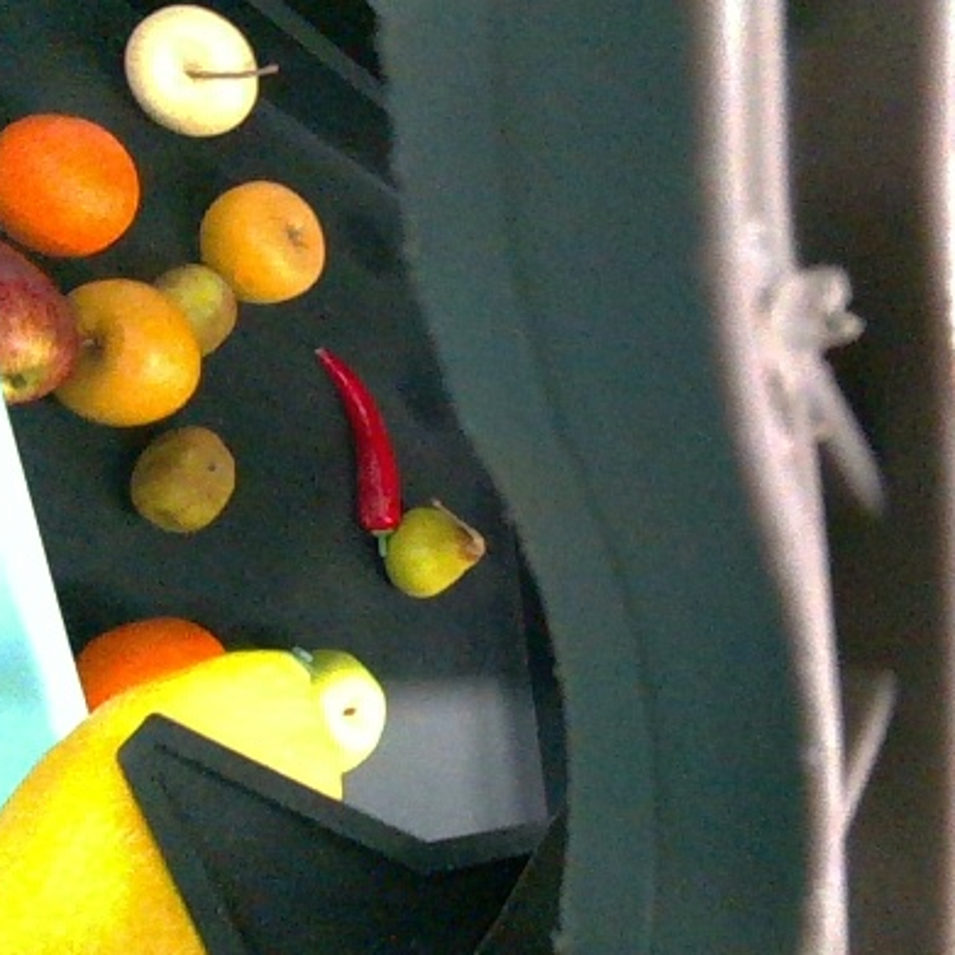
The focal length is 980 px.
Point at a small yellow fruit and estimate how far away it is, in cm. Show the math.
Location: (184, 475)
Endpoints: (147, 517), (221, 443)
Apparent size = √((221 − 147)² + (517 − 443)²) = 105 px
Actual size ≈ 6.0 cm
Distance from the camera = focal length × actual size / apparent size = 980 × 6.0 / 105 = 56.0 cm
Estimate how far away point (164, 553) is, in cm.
57.7
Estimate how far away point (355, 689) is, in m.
0.611
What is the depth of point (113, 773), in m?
0.136
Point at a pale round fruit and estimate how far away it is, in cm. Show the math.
Location: (184, 42)
Endpoints: (125, 70), (255, 70)
Apparent size = 255 − 125 = 130 px
Actual size ≈ 7.8 cm
Distance from the camera = focal length × actual size / apparent size = 980 × 7.8 / 130 = 58.8 cm
